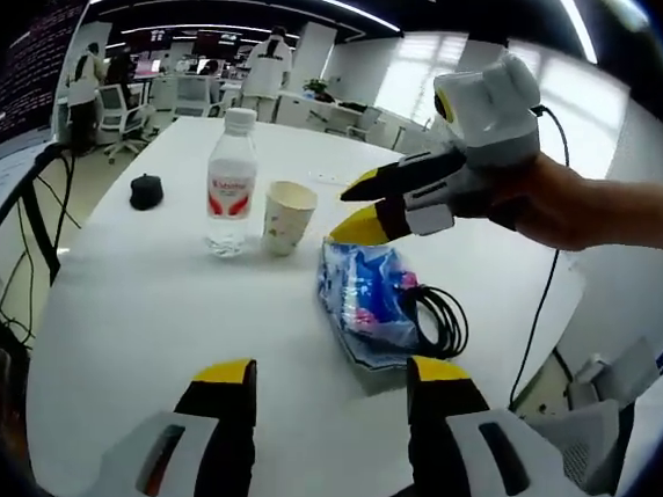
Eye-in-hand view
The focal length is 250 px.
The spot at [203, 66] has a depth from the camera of 1.946 meters.
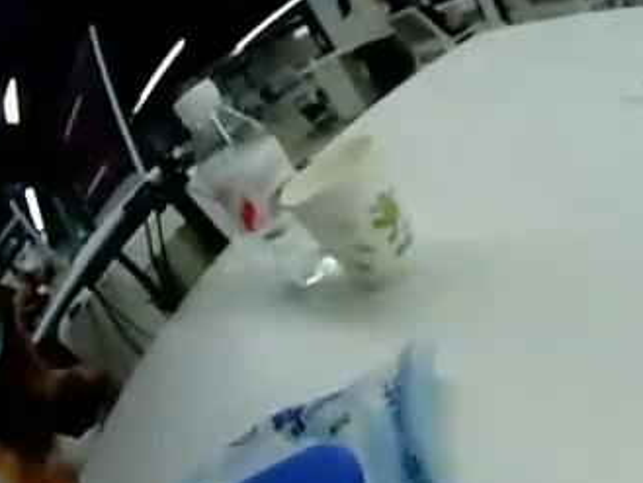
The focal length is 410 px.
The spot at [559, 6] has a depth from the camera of 2.001 meters.
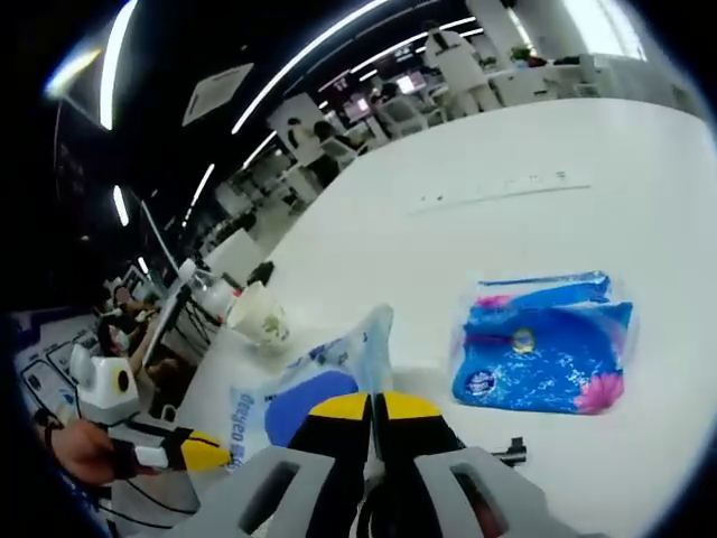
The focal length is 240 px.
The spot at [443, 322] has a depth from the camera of 0.205 meters.
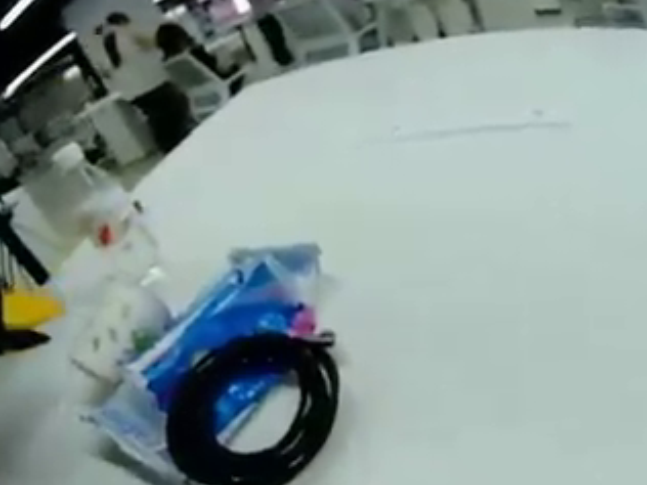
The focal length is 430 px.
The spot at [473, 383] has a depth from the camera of 0.241 meters.
